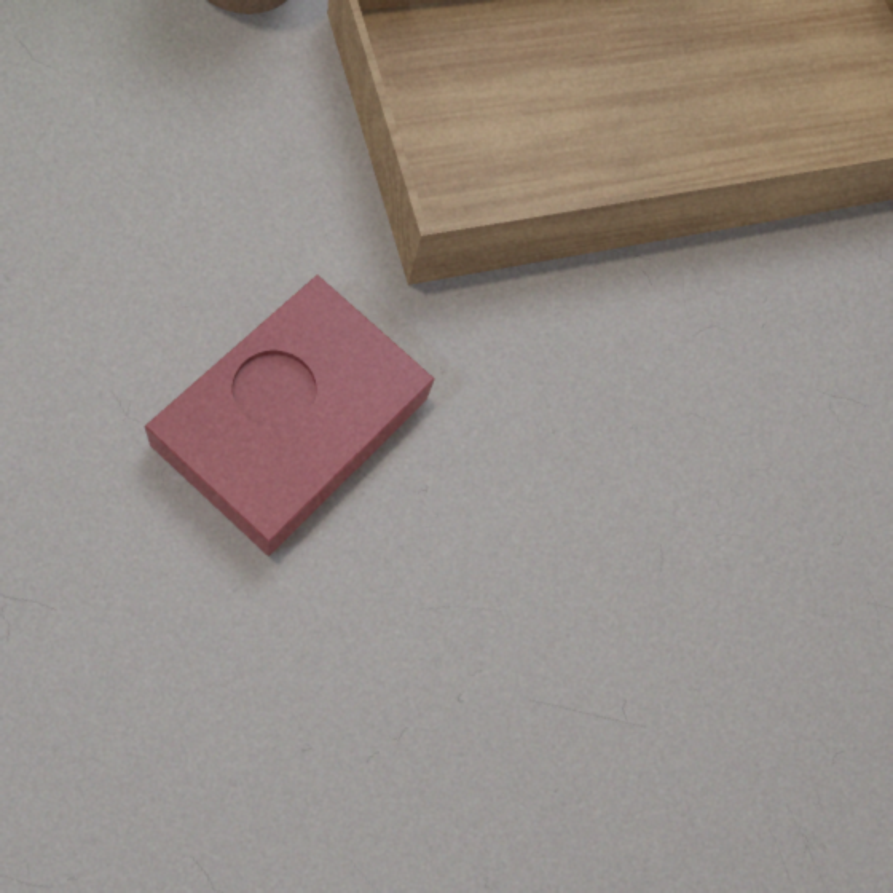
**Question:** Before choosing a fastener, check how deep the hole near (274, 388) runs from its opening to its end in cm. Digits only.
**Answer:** 0.3

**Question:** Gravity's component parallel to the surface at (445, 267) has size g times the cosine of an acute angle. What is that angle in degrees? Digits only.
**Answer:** 0

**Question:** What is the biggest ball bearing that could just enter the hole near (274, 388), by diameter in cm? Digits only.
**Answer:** 2.6

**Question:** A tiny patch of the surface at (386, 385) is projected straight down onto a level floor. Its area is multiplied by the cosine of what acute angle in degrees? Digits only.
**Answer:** 0

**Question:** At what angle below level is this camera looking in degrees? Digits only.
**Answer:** 68

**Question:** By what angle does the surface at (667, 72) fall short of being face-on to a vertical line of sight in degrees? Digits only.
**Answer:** 0

